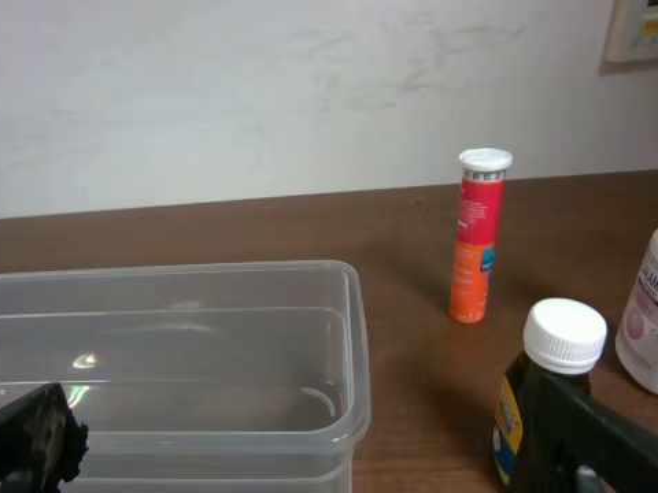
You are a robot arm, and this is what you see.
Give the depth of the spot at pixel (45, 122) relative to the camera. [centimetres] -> 55.7
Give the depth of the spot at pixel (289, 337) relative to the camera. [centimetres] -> 30.3
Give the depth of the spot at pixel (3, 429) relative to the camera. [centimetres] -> 6.5
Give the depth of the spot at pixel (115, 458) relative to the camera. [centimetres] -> 17.6
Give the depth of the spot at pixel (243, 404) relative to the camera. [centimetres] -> 31.0
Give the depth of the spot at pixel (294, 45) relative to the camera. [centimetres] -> 52.6
